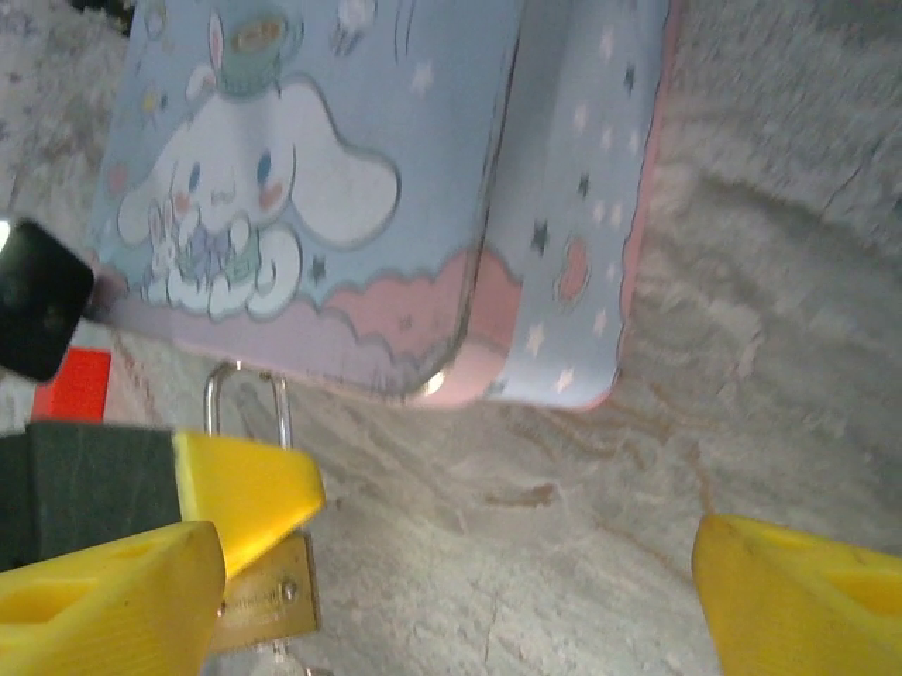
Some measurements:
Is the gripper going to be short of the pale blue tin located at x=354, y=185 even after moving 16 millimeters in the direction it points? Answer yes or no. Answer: yes
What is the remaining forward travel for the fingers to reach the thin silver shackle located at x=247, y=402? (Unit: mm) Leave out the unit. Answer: 142
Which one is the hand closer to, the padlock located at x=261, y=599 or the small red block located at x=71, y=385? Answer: padlock
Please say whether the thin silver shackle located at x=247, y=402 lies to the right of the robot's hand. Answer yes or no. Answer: no
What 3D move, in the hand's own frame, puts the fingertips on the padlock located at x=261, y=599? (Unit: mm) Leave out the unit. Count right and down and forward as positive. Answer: (-50, 49, 30)
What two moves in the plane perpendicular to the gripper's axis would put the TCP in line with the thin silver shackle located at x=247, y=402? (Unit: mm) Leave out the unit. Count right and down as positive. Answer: (-93, 59)
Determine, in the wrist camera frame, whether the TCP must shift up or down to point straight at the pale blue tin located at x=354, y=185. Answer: up
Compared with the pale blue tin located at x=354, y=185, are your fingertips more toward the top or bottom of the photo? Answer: bottom
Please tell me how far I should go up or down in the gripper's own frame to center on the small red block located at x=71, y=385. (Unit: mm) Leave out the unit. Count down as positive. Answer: 93
